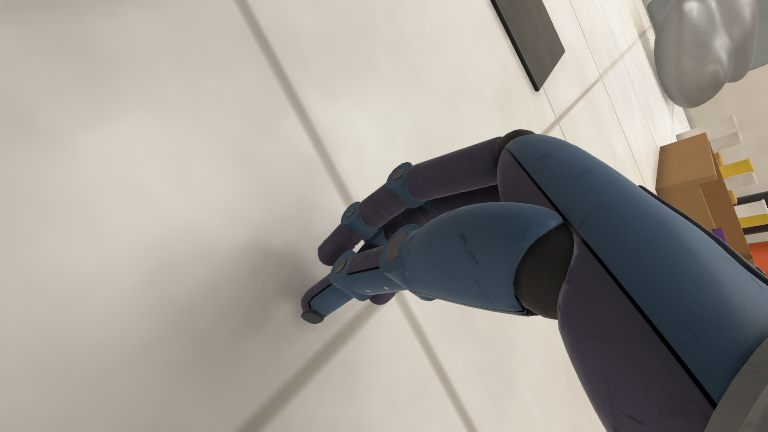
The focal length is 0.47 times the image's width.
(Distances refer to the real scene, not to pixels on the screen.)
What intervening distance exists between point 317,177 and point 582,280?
187 millimetres

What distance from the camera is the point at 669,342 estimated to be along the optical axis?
0.058 m

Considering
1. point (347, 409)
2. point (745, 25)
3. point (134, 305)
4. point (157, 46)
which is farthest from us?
point (745, 25)

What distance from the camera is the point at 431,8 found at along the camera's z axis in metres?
0.407

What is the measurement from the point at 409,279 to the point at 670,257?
0.072m

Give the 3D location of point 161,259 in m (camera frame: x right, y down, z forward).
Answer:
(-0.098, 0.019, 0.165)

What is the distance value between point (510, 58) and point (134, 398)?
0.568 metres

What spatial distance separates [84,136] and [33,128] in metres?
0.016

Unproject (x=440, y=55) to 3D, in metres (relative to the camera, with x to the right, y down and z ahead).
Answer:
(0.060, -0.169, 0.394)

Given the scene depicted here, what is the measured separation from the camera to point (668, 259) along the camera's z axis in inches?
2.59

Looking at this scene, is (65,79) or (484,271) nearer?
(484,271)

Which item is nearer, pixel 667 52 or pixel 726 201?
pixel 726 201

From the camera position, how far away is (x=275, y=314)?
0.641 ft

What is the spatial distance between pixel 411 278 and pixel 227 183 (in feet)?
0.404

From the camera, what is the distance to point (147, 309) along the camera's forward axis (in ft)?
0.515

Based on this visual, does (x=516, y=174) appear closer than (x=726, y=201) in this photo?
Yes

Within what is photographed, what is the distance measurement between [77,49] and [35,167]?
58 mm

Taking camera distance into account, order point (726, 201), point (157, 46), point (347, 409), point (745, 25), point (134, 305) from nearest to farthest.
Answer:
point (134, 305)
point (157, 46)
point (347, 409)
point (726, 201)
point (745, 25)

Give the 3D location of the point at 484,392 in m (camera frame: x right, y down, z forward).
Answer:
(0.081, 0.142, 0.301)

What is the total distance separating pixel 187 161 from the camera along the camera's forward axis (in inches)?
7.24

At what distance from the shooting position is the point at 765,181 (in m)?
2.990

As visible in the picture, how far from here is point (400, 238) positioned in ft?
0.433

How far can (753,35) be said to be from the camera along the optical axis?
192.6 centimetres
